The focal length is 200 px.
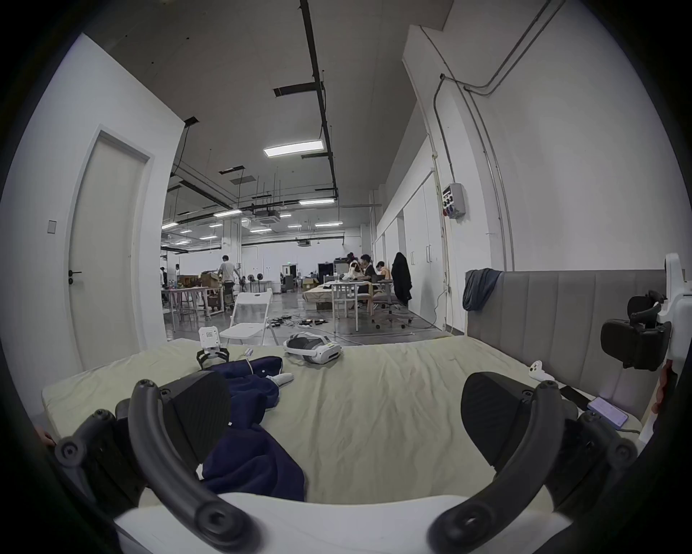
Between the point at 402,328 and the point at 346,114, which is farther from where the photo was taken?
the point at 346,114

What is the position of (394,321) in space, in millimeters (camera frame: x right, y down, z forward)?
(832, 753, 3459)

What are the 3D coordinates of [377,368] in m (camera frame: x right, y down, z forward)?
(0.130, 0.372, 0.785)

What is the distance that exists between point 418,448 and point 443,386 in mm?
297

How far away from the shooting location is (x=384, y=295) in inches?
127.20

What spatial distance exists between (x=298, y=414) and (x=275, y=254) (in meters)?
6.455

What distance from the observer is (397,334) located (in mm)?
2753

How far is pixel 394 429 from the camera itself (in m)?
0.411

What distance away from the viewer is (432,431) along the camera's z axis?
0.380m

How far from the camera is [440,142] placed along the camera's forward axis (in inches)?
87.28

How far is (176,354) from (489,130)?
3441 millimetres

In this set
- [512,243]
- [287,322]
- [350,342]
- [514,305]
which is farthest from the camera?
[287,322]

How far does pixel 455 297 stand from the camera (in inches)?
92.53

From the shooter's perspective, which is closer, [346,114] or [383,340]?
[383,340]

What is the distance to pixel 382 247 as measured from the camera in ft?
21.505

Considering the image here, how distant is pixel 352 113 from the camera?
4279 mm

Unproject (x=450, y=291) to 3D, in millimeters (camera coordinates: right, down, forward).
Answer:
(1374, 176, 2488)

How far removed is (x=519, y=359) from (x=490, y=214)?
5.003 ft

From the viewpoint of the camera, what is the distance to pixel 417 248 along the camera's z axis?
368.9 centimetres

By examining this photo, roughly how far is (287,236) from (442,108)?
576.9cm

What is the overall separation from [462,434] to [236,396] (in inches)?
22.10

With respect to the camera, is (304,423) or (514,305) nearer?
(304,423)

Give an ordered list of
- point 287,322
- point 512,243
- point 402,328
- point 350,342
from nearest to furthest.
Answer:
point 512,243 → point 350,342 → point 402,328 → point 287,322
